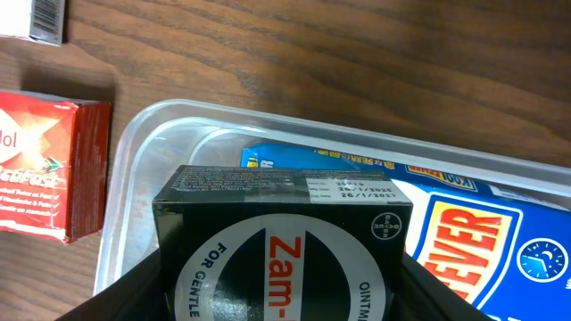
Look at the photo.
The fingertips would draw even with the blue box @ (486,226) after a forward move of 3.8 centimetres.
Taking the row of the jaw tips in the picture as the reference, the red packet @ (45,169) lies above it.
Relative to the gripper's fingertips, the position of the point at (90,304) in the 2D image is lower.
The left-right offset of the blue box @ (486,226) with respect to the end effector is 9.5 centimetres right.
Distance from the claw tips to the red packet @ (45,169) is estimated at 15.2 centimetres.
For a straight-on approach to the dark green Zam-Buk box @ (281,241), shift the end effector 0.0 centimetres left and 2.4 centimetres up.
